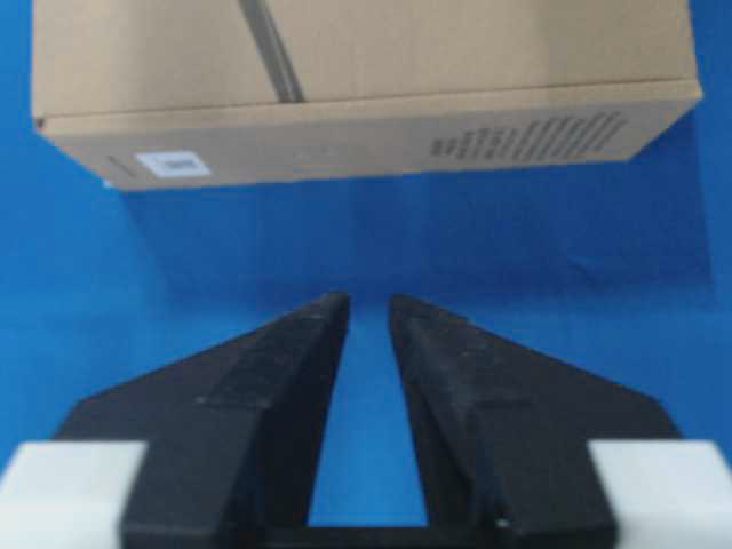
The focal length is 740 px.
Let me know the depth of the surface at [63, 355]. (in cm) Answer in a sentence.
Along the camera's viewing axis, the surface at [63, 355] is 28.9 centimetres out.
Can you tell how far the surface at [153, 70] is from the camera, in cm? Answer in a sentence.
The surface at [153, 70] is at a depth of 23.2 centimetres.
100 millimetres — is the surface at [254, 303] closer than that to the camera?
No
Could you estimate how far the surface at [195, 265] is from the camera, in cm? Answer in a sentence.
The estimated depth of the surface at [195, 265] from the camera is 29.4 centimetres.
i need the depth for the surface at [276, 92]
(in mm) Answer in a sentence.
The surface at [276, 92] has a depth from the camera of 232 millimetres.
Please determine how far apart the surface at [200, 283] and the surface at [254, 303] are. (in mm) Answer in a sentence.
From the surface at [200, 283] to the surface at [254, 303] it is 23 millimetres.
